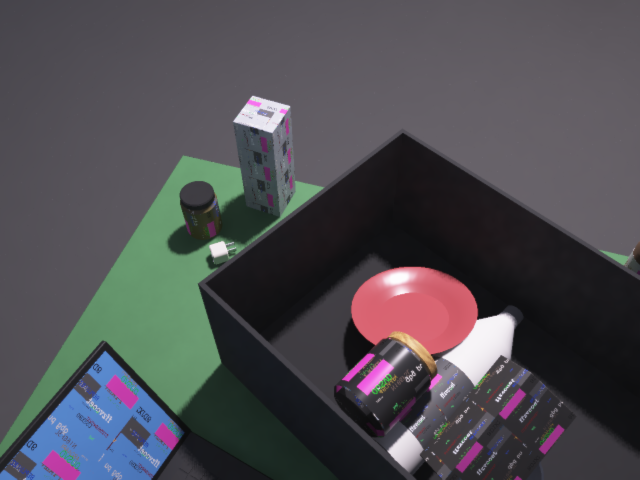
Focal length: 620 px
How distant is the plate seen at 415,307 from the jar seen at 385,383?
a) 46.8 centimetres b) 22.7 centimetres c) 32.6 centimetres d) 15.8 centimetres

b

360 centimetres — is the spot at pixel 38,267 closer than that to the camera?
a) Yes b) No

a

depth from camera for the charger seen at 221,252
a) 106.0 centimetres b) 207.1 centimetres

a

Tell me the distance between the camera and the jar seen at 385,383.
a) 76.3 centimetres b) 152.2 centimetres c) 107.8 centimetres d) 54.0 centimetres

a

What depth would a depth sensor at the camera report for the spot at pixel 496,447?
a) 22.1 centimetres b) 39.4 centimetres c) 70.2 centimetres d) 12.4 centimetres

c

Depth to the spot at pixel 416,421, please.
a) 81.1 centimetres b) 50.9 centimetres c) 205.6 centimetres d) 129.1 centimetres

a

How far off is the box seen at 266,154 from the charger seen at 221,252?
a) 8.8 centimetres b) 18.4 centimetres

b

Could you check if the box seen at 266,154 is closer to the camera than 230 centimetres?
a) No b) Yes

b

